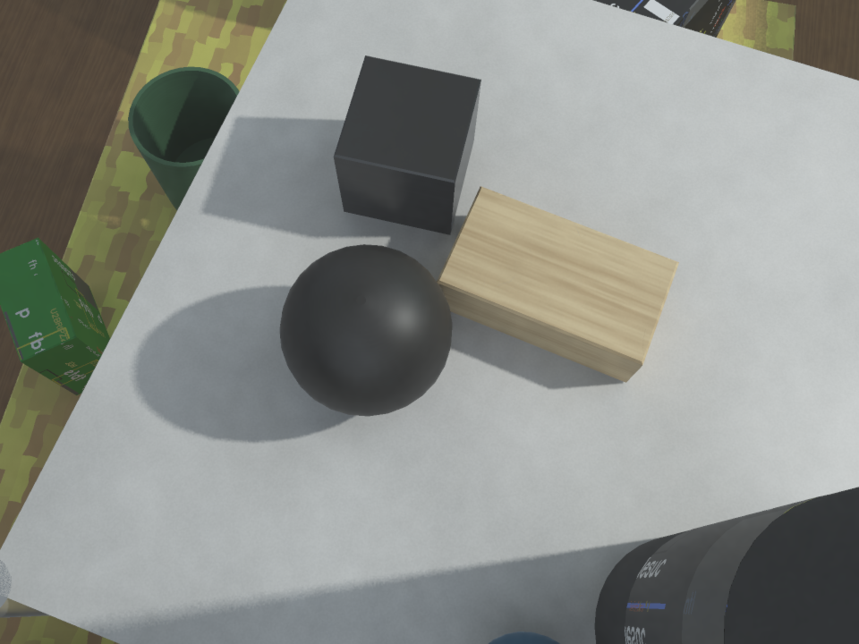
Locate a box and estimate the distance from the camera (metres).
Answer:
[51, 315], 0.486 metres

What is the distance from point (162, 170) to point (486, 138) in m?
0.291

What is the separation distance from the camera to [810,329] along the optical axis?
0.291 meters

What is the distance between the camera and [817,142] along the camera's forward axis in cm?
31.6

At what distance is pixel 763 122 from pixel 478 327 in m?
0.143

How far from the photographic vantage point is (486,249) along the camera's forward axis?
0.274 meters

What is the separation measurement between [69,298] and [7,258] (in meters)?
0.042

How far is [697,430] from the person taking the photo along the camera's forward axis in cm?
27.8

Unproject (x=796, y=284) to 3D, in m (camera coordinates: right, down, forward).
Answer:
(0.135, -0.014, 0.297)

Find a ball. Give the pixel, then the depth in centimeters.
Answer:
(366, 330), 23.2 centimeters

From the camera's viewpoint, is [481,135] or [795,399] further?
[481,135]

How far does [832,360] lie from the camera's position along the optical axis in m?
0.287

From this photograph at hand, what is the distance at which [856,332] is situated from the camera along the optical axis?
0.955ft

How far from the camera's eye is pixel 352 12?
0.333 meters

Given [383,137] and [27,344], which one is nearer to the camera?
[383,137]

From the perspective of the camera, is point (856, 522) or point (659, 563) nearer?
point (856, 522)

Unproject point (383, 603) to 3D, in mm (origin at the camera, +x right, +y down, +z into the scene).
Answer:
(-15, 90, 259)

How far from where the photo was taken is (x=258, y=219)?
0.991 feet

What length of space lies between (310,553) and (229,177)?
0.468 feet
